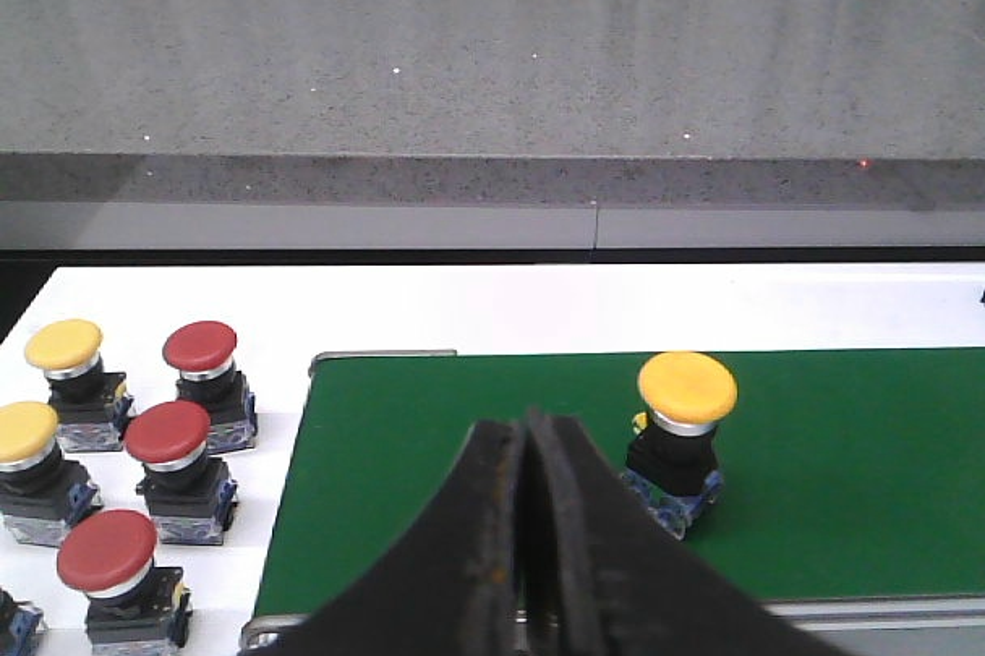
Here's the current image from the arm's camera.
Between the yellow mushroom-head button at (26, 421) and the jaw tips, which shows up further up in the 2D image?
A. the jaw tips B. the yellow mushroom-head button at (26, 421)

B

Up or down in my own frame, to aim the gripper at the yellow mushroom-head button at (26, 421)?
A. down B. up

A

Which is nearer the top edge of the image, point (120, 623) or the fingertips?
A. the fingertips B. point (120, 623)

A

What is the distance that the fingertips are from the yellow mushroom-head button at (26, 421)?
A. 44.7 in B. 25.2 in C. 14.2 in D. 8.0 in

C

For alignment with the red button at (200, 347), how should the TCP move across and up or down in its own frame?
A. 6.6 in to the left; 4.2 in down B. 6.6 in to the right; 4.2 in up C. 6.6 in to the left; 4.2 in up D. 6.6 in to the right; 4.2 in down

A

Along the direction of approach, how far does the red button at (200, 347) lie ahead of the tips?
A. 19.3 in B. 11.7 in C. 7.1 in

B

